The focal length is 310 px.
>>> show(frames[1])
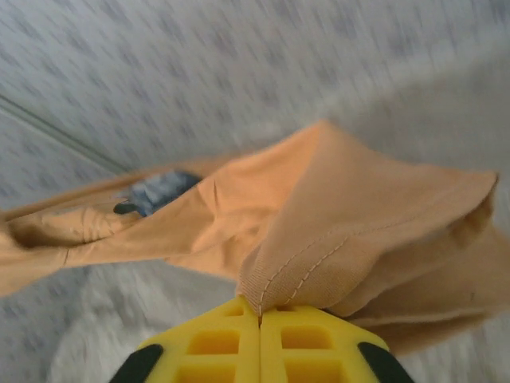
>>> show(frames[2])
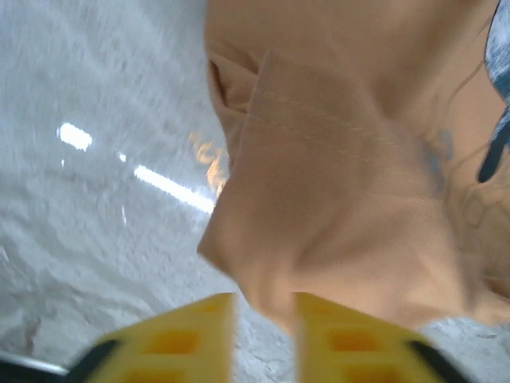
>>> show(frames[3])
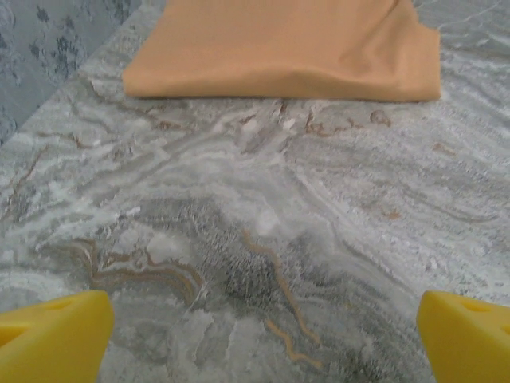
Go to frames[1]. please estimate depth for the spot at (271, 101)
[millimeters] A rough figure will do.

Maybe 586 millimeters.

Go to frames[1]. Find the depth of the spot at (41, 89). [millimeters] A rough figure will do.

The camera is 672 millimeters from the spot at (41, 89).

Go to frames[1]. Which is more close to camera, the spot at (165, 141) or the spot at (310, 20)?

The spot at (310, 20).

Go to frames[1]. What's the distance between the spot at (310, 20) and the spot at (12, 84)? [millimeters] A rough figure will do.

It's about 653 millimeters.

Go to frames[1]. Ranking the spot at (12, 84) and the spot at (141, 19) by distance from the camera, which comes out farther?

The spot at (12, 84).

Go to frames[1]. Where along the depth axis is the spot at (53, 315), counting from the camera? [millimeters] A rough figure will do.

The spot at (53, 315) sits about 723 millimeters away.

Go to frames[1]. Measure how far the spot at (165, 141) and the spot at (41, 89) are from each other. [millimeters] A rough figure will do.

approx 283 millimeters

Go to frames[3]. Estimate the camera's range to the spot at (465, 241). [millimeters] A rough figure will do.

Looks like 155 millimeters.

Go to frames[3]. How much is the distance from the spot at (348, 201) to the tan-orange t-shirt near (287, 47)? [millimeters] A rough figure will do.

Roughly 109 millimeters.

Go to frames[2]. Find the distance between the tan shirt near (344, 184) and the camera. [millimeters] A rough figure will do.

Roughly 143 millimeters from the viewpoint.

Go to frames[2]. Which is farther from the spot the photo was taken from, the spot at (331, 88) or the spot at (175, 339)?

The spot at (331, 88).

